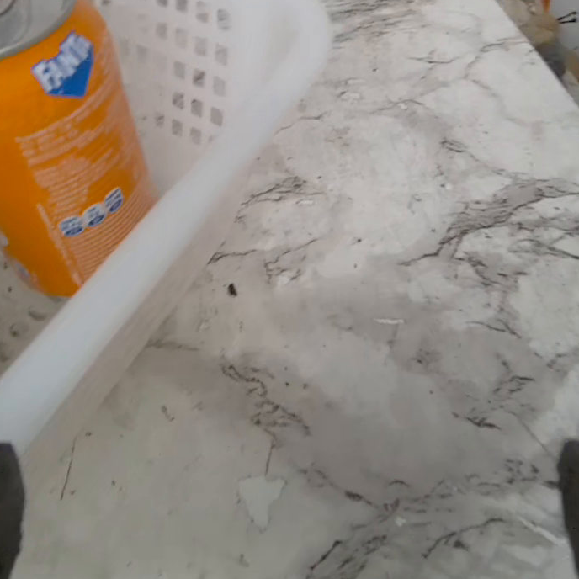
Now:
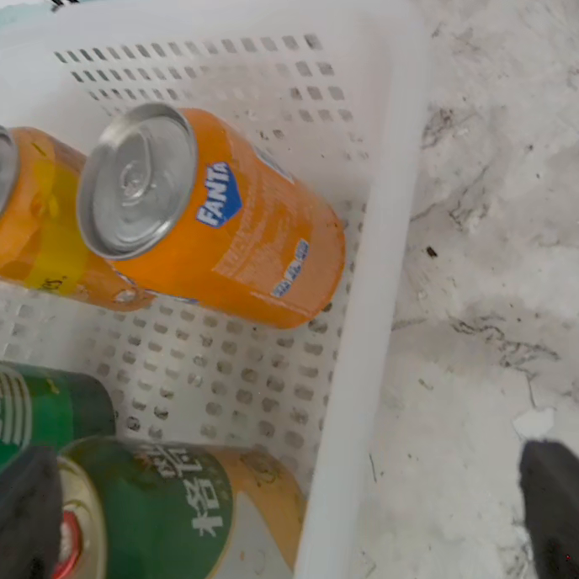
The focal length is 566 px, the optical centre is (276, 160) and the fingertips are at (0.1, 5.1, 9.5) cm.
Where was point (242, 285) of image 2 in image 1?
[35, 188]
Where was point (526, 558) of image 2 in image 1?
out of view
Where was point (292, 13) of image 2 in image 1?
out of view
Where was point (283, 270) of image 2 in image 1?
[84, 206]
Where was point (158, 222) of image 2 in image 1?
out of view
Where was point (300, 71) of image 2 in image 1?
[196, 48]
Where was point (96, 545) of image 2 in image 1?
out of view
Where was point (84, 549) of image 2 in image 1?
out of view
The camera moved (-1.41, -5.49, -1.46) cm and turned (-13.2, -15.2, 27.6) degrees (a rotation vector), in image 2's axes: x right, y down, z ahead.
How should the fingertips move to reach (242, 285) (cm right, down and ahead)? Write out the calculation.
Match in image 1: (35, 188)
Lens distortion: small
Without the rotation = (35, 188) rotated by (13.2, 15.2, -27.6) degrees = (201, 131)
Shift in y = 131 - 285 = -154 px
Pixels from centre = 131 - 160 = -29 px
Depth = (focal length × move down - pixels from centre × move ahead) / shift = (566 × (-5.49) - (-29) × (-1.46)) / (-154) = (-3107.34 - 42.34) / (-154) = -3149.68 / (-154) = 20.5 cm
Right of the camera ≈ -1.2 cm
Down from the camera ≈ 4.2 cm
Offset = (right, down, depth) - fingertips = (-1.2, 4.2, 20.5) - (0.1, 5.1, 9.5) = (-1.3, -0.9, 11.0) cm
If I closed now, would that point be between the fingertips? no
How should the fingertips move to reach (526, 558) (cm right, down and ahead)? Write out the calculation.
Match in image 1: out of view, so can't triangulate
Depth ≈ 20.4 cm
Right of the camera ≈ 9.0 cm
Down from the camera ≈ 13.4 cm
Offset = (right, down, depth) - fingertips = (9.0, 13.4, 20.4) - (0.1, 5.1, 9.5) = (8.9, 8.3, 10.9) cm
If I closed now, would that point be between the fingertips? no
